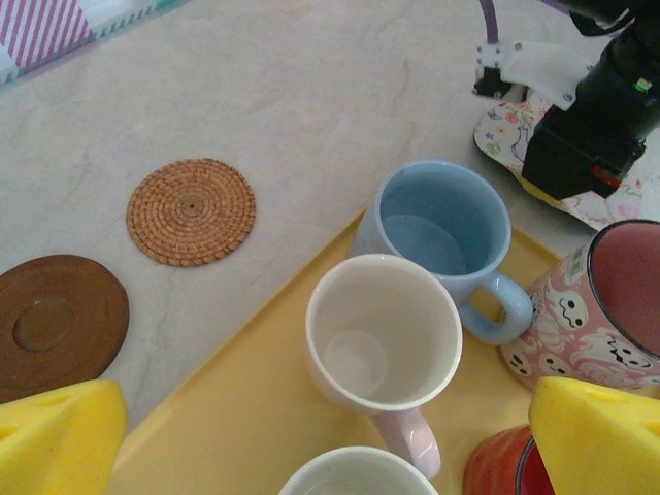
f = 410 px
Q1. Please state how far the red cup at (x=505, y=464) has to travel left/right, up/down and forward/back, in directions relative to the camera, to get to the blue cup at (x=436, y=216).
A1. 3 millimetres left, then 141 millimetres up, then 122 millimetres forward

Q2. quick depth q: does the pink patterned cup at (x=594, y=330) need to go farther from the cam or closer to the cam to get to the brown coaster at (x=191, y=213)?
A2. Farther

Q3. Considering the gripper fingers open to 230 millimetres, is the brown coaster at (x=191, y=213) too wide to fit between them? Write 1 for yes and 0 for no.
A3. 0

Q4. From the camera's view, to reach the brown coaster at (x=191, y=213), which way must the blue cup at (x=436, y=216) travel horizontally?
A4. Left

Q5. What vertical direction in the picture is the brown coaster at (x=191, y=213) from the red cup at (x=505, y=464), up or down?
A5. Up

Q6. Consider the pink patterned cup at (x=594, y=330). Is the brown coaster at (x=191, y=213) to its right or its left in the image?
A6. Left

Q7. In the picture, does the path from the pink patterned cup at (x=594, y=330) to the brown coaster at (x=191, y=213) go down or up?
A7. Up

